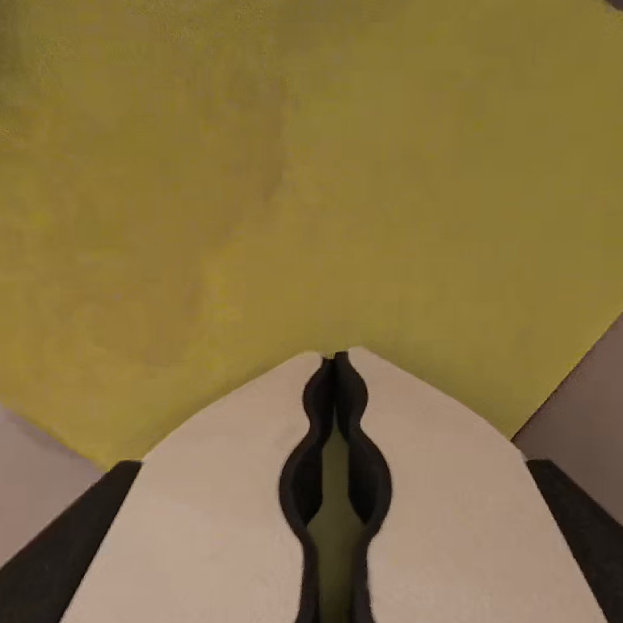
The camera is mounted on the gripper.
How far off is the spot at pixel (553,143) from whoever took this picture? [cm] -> 15.0 cm.
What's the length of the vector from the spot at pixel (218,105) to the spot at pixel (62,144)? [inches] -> 1.4 in.
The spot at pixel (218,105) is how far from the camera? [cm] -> 15.6 cm.
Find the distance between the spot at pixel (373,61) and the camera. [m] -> 0.162 m.
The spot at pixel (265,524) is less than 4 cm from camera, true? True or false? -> False.
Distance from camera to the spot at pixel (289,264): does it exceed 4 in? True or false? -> True.
